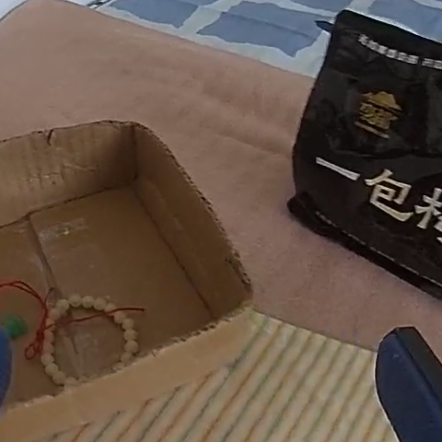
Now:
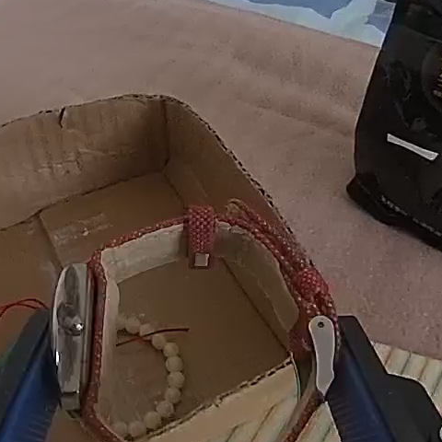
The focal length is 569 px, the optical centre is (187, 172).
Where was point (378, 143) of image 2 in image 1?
[311, 165]
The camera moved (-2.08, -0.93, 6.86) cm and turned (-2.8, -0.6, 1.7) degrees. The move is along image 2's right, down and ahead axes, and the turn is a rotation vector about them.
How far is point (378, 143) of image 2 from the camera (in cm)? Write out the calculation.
Match in image 1: (311, 165)
Lens distortion: too large to triangulate
Depth by eye ≈ 30.2 cm
